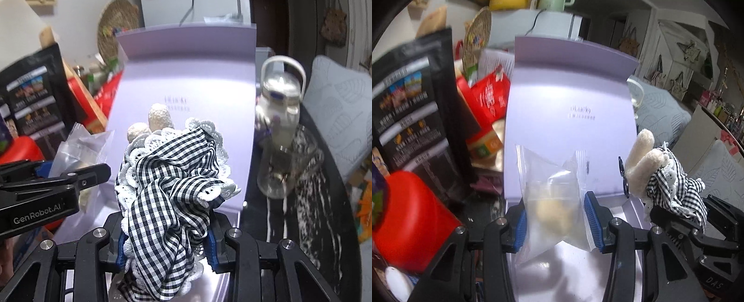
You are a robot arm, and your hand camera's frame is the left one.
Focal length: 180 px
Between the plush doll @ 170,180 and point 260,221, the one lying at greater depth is point 260,221.
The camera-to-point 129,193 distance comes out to 10.0 centimeters.
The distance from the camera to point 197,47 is 25.3 centimeters.
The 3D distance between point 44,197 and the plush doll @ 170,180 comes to 7.5 centimeters.
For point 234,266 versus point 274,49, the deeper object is point 274,49.
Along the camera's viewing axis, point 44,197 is 7.9 centimeters out.
